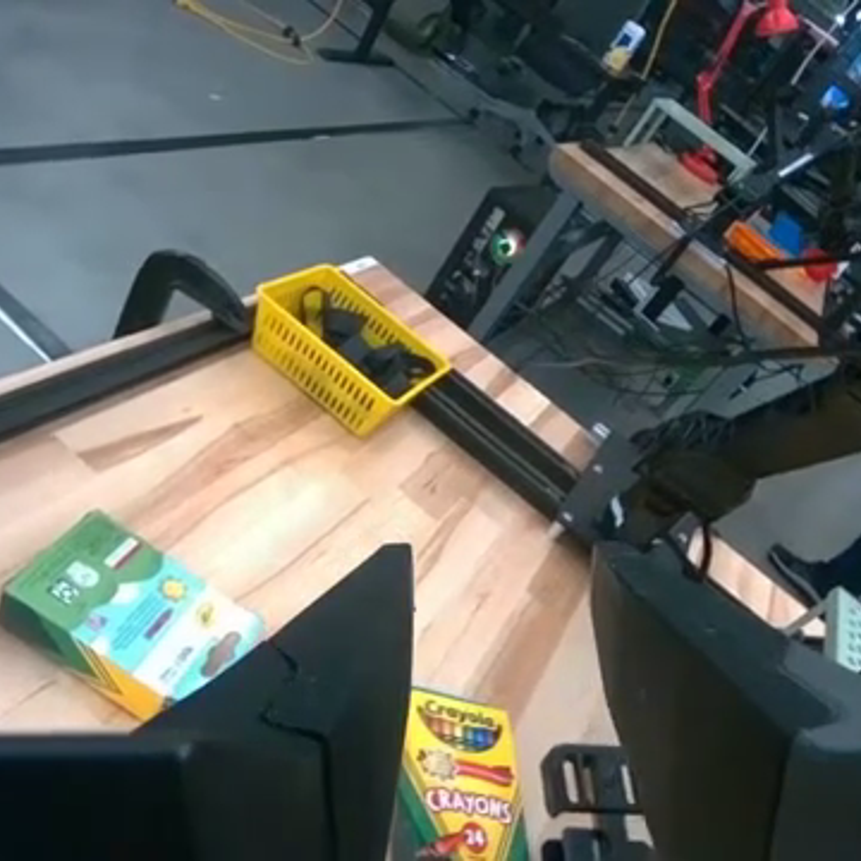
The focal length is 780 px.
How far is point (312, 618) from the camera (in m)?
0.080
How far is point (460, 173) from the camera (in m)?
4.013
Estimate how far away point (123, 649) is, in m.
0.388
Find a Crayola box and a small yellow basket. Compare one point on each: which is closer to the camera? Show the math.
Crayola box: pixel (108, 606), depth ≈ 40.0 cm
Small yellow basket: pixel (288, 345), depth ≈ 64.3 cm
Comparison: 40.0 < 64.3
Closer: Crayola box
